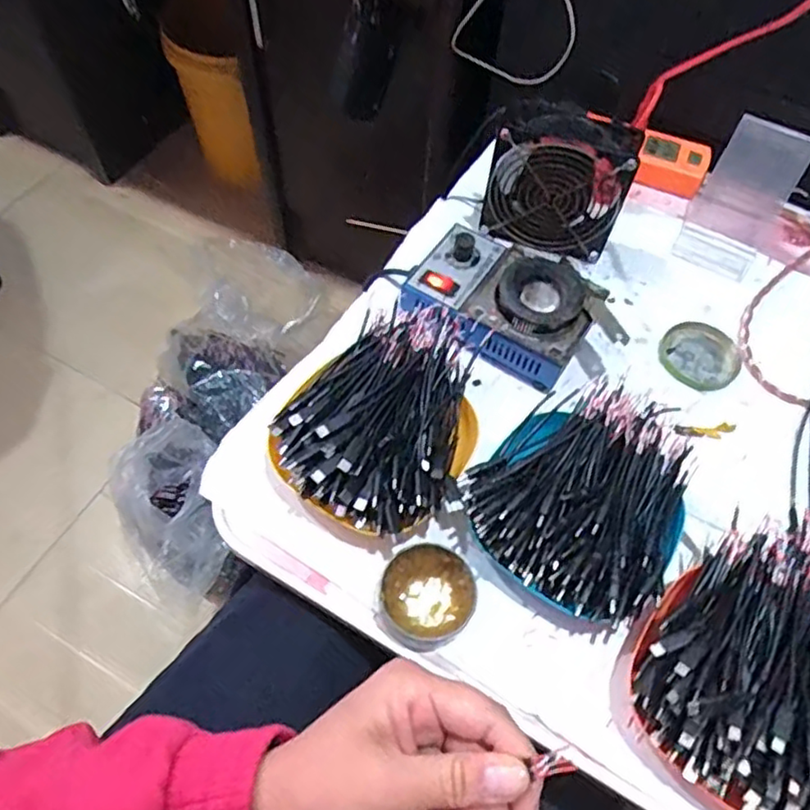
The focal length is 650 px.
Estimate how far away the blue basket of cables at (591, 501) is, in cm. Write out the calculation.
Edge pixels: (498, 564), (668, 409)
True size ≈ 16.6 cm
Size in the image = √((668 − 498)² + (564 − 409)²) = 230 px
Distance from the camera = focal length × true size ÷ size in the image = 650 × 16.6 ÷ 230 = 46.9 cm
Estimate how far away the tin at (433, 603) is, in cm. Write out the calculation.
Edge pixels: (427, 542), (427, 651)
True size ≈ 7.3 cm
Size in the image = 651 − 542 = 109 px
Distance from the camera = focal length × true size ÷ size in the image = 650 × 7.3 ÷ 109 = 43.5 cm
